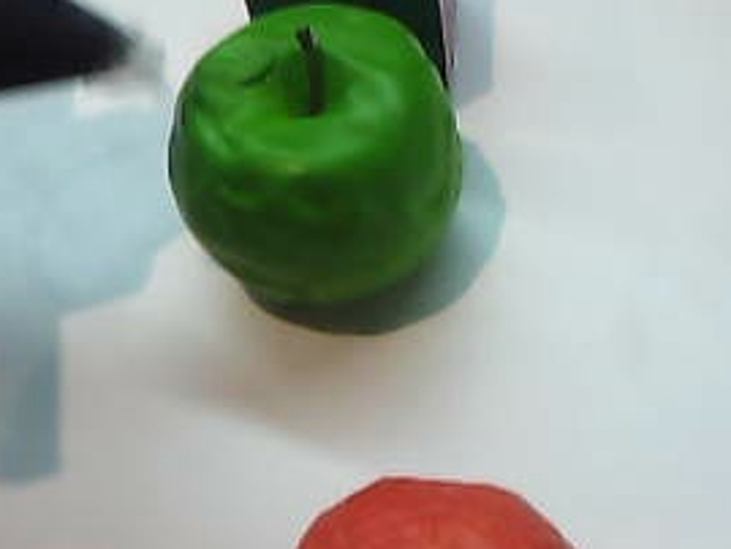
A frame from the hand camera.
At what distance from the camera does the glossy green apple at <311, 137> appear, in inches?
12
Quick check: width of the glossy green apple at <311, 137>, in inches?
3
